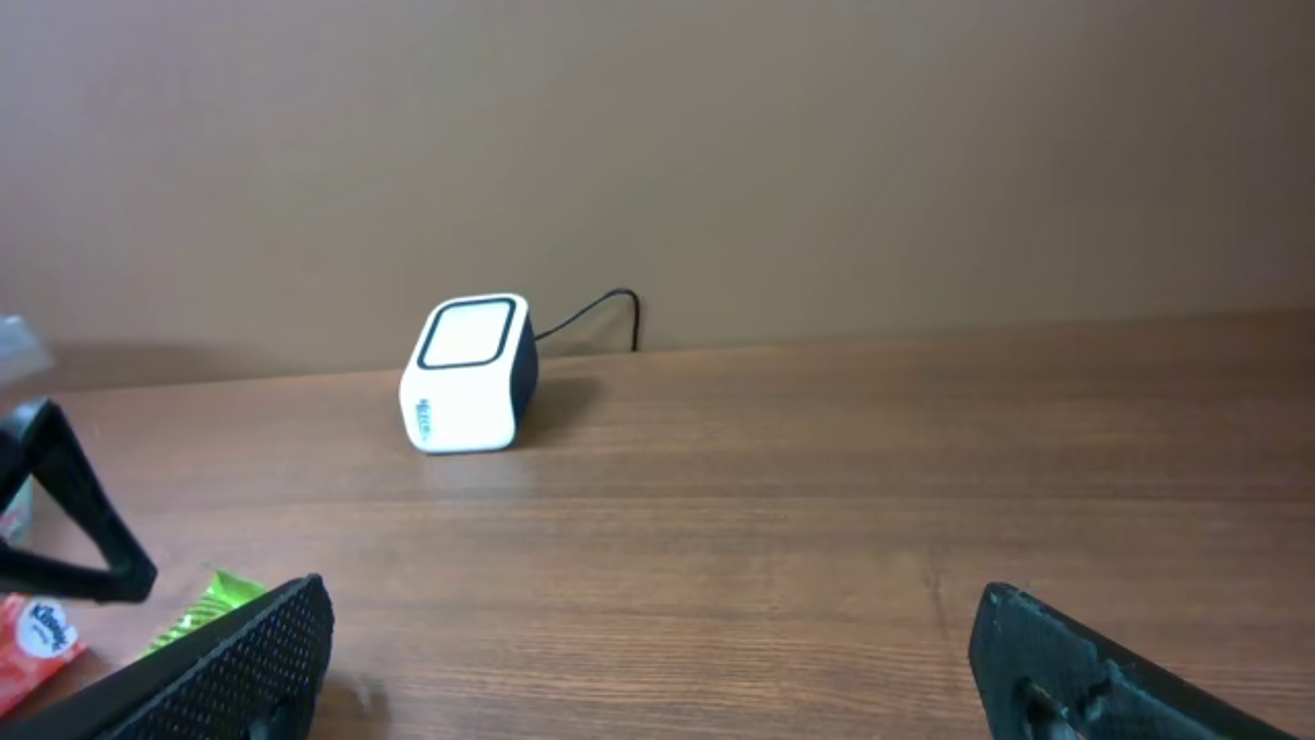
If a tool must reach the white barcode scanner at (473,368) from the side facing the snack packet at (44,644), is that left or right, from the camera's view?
left
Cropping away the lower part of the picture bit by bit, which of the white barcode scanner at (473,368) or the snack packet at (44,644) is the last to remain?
the white barcode scanner
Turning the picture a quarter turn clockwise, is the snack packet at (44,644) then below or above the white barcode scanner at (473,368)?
above
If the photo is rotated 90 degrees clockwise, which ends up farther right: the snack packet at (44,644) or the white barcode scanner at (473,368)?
the white barcode scanner
